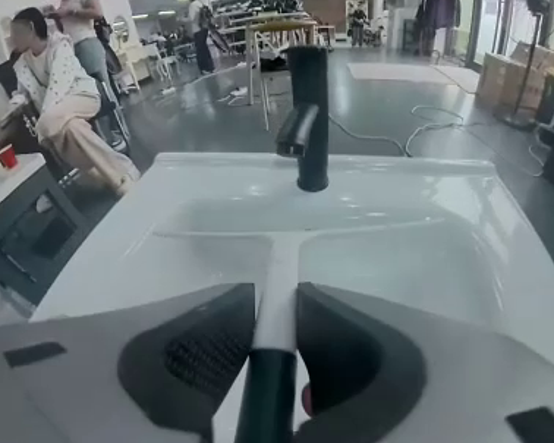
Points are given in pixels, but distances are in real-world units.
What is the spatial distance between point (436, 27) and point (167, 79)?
15.992 ft

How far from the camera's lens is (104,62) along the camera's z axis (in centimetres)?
104.7

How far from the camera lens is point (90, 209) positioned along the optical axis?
1.075 meters

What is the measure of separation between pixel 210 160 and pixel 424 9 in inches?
180.92

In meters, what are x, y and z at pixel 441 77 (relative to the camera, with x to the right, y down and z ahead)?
(2.111, -1.732, 2.040)

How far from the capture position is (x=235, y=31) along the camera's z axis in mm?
3955

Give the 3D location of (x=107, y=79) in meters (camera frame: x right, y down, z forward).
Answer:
(-1.155, -0.888, 1.095)

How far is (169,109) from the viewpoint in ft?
6.925

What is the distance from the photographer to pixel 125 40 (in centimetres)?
314.2

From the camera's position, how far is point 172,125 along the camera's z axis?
1.775m

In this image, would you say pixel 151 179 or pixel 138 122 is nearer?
pixel 151 179

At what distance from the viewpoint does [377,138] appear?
4.071 feet

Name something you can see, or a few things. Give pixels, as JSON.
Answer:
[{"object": "squeegee", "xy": [277, 244]}, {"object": "white sink", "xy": [503, 244]}]

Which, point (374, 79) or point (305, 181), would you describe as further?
point (374, 79)

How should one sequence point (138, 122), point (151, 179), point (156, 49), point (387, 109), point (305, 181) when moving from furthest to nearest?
point (156, 49), point (138, 122), point (387, 109), point (151, 179), point (305, 181)

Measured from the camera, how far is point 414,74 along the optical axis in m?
2.139

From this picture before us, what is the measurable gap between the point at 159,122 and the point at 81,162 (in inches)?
46.82

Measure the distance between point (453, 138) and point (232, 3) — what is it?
545.4cm
